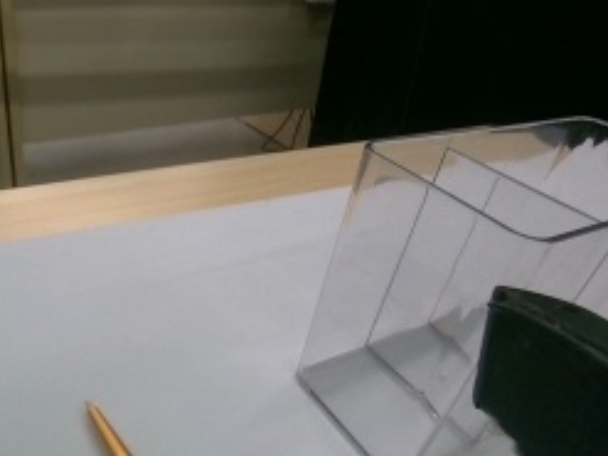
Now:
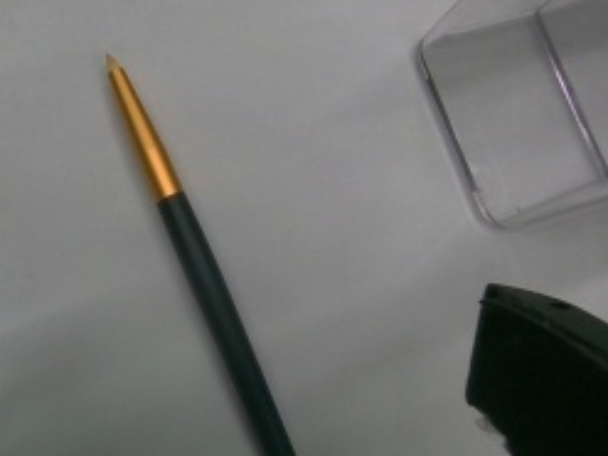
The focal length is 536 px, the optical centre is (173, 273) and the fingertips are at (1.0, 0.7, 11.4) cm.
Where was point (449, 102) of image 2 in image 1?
[330, 403]
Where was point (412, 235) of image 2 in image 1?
out of view
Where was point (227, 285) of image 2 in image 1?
out of view
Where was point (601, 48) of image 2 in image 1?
[417, 358]
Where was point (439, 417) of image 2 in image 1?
out of view
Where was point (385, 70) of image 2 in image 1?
[278, 390]
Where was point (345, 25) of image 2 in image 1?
[245, 368]
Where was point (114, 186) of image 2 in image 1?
out of view
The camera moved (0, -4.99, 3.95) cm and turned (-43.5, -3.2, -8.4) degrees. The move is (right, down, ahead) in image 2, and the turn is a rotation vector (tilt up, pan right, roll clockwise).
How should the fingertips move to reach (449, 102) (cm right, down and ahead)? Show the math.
Match in image 1: (330, 403)
Lens distortion: small
With the camera's turn undone = (330, 403) rotated by (43.5, 3.2, 8.4) degrees = (393, -5)
Shift in y = -5 - 102 = -107 px
Pixels from centre = -5 - 273 = -278 px
Depth = (focal length * move down - pixels from centre * move ahead) / shift = (536 * (-4.99) - (-278) * 3.95) / (-107) = (-2674.64 - (-1098.1)) / (-107) = -1576.54 / (-107) = 14.7 cm
Right of the camera = (x - centre x) * depth / focal length = (449 - 173) * 14.7 / 536 = 7.6 cm
Down from the camera = (y - centre y) * depth / focal length = (102 - 273) * 14.7 / 536 = -4.7 cm
From the fingertips = (right, down, depth) - fingertips = (7.6, -4.7, 14.7) - (1.0, 0.7, 11.4) = (6.6, -5.4, 3.3) cm
If I closed now, would that point be between the fingertips? no
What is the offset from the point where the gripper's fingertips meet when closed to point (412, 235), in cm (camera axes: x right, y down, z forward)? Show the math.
Match in image 1: out of view, so can't triangulate
Depth ≈ 14.1 cm
Right of the camera = (x - centre x) * depth / focal length = (412 - 173) * 14.1 / 536 = 6.3 cm
Down from the camera = (y - centre y) * depth / focal length = (235 - 273) * 14.1 / 536 = -1.0 cm
From the fingertips = (right, down, depth) - fingertips = (6.3, -1.0, 14.1) - (1.0, 0.7, 11.4) = (5.3, -1.7, 2.7) cm
If I closed now, would that point be between the fingertips? no
